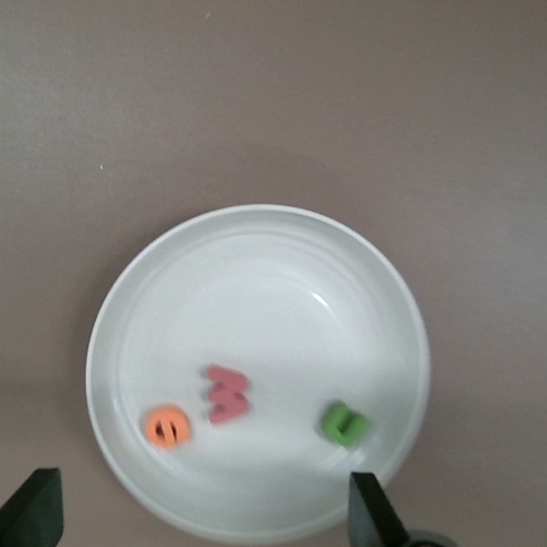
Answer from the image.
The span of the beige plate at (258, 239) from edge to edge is 20.1 centimetres.
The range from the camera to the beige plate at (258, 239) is 28.6 centimetres.
